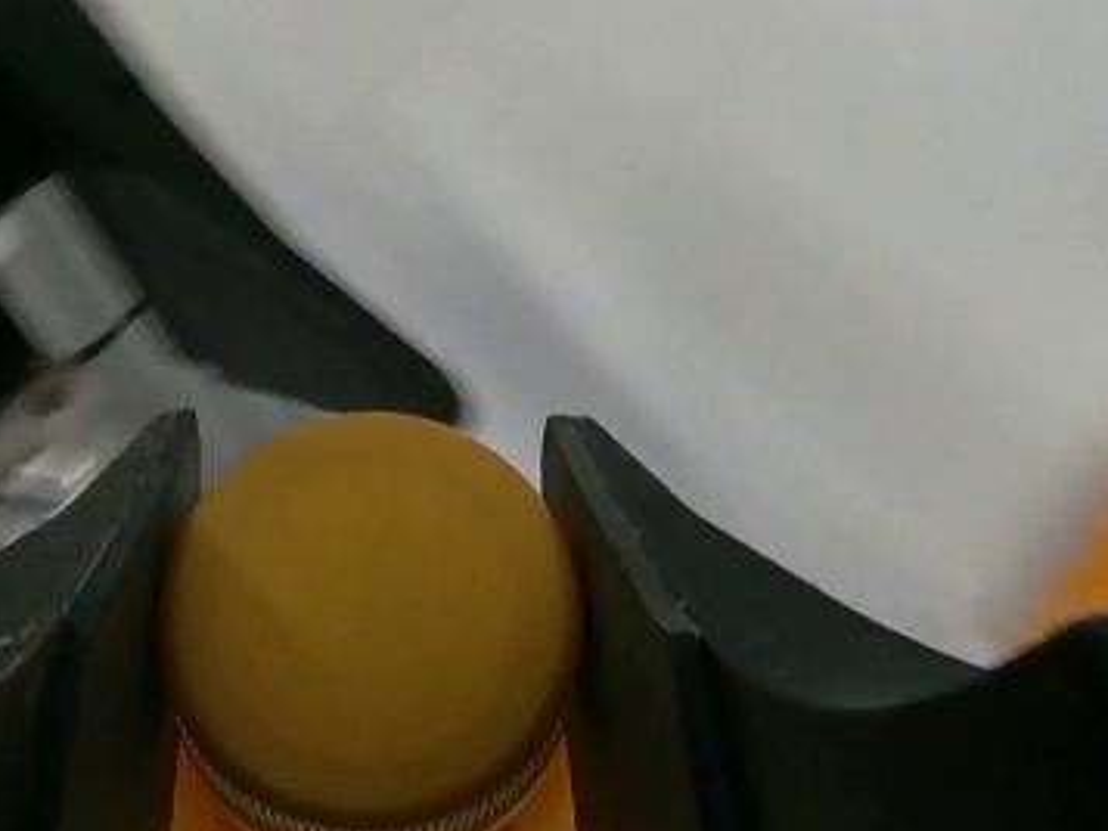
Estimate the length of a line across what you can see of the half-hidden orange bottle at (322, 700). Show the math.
Real size ~ 3.4 cm
Endpoints: (175, 700), (566, 700)
Apparent size = 566 - 175 = 391 px
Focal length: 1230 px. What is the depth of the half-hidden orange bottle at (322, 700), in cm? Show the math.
Distance from the camera = focal length * real size / apparent size = 1230 * 3.4 / 391 = 10.7 cm
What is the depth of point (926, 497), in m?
0.355
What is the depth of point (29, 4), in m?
0.212
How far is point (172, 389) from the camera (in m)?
0.549
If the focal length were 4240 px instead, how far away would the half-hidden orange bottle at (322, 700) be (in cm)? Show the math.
Distance from the camera = focal length * real size / apparent size = 4240 * 3.4 / 391 = 36.9 cm
